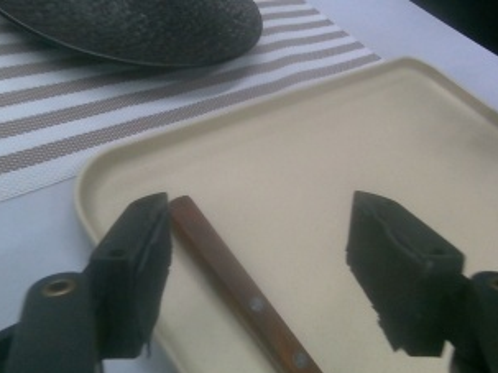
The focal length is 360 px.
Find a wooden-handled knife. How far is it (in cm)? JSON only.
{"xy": [239, 290], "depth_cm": 15.4}
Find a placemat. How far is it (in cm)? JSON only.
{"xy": [0, 107], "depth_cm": 19.1}
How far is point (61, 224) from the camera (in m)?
0.161
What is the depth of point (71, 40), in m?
0.213
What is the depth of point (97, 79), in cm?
22.6
